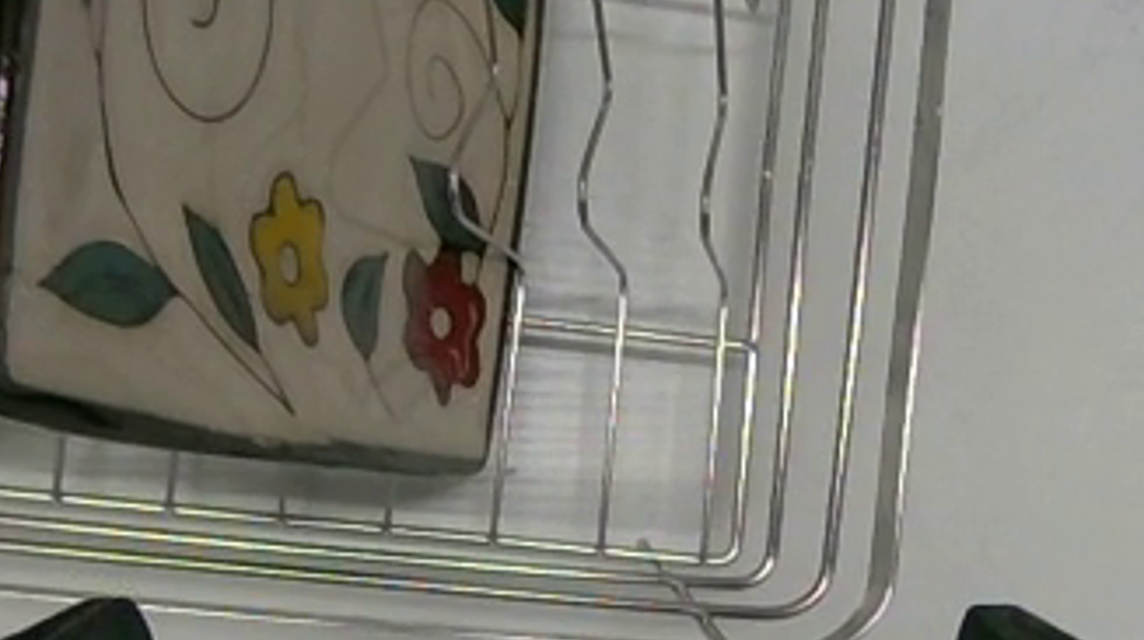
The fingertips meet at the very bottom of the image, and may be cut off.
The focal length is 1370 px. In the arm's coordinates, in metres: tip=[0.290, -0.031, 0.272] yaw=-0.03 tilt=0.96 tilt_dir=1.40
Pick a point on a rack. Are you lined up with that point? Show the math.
Rack: pixel (862, 138)
Spot straight below the gripper: (424, 581)
Error right in the picture ≈ 0.134 m
Error up in the picture ≈ 0.138 m
Picture right, in the arm's axes = (cos(yaw), sin(yaw)) = (cos(-0.03), sin(-0.03)) = (1.000, -0.030)
Picture up, in the arm's axes = (-sin(yaw), cos(yaw)) = (0.030, 1.000)
Move = error right × picture right + error up × picture up = 0.134 × (1.000, -0.030) + 0.138 × (0.030, 1.000) = (0.138, 0.134) m
Goal = tip + move = (0.290, -0.031) + (0.138, 0.134) = (0.428, 0.103) m
Length of the move = √(0.138² + 0.134²) = 0.192 m
Lined up (within 0.02 m)? 0.192 ≥ 0.02, so no
